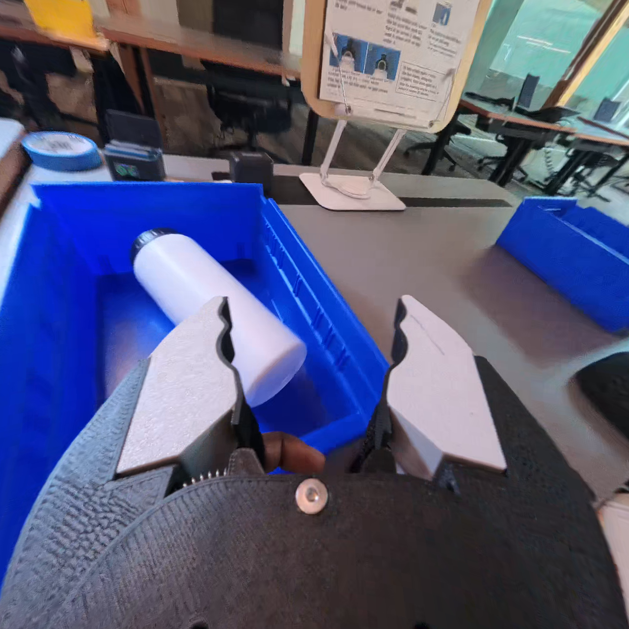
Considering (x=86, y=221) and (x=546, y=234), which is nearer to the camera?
(x=86, y=221)

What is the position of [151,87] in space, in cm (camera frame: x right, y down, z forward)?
(-92.2, -128.1, 149.0)

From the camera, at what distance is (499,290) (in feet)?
1.54

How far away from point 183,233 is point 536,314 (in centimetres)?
55.5

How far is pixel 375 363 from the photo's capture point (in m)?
0.19

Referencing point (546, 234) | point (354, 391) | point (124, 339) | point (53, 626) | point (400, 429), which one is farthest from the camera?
point (546, 234)

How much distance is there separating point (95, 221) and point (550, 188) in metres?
4.87

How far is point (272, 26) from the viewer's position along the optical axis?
1781mm

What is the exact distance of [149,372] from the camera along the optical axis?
0.265ft

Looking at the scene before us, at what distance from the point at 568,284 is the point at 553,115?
2.78 metres

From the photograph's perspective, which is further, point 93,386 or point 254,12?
point 254,12

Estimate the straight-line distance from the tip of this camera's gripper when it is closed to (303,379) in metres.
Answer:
0.15

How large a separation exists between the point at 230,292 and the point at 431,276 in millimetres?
355

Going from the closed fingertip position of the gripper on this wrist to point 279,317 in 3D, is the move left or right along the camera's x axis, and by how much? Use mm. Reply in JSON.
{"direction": "left", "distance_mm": 41}

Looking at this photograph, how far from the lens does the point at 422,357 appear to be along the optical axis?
0.282ft

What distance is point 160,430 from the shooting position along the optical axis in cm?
6.5

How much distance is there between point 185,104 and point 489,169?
3.97 meters

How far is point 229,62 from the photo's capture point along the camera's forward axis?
4.053 feet

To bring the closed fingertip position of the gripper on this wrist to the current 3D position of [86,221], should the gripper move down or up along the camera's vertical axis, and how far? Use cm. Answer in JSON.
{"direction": "up", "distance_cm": 8.2}

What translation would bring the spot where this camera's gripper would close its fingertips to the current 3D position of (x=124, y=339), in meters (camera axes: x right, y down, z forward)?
(-0.188, 0.034, 0.118)

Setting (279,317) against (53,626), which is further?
(279,317)

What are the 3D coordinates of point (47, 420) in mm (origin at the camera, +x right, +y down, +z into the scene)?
(-163, 65, 162)

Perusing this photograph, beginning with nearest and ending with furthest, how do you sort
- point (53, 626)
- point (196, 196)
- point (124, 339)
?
point (53, 626) < point (124, 339) < point (196, 196)

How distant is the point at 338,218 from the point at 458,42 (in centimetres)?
36.2

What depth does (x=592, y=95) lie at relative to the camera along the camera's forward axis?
13.077ft

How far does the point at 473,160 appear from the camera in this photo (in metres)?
3.83

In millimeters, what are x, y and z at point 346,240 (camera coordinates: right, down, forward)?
(57, -132, 472)
